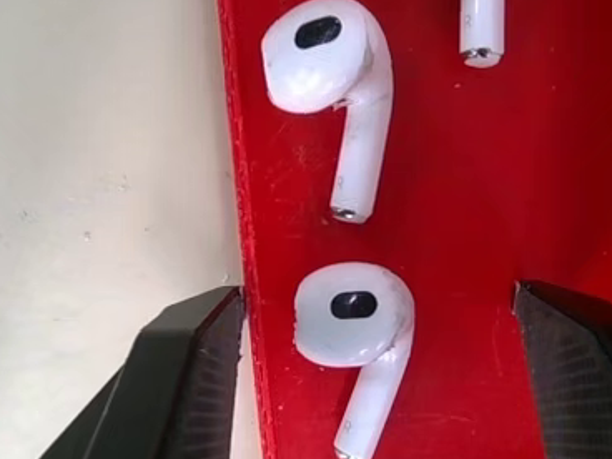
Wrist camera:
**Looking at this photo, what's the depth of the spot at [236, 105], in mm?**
~115 mm.

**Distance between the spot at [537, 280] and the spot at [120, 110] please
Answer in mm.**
~78 mm.

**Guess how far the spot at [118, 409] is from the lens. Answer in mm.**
~68 mm.

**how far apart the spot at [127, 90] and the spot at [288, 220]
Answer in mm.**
~36 mm.

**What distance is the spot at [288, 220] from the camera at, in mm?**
~115 mm.

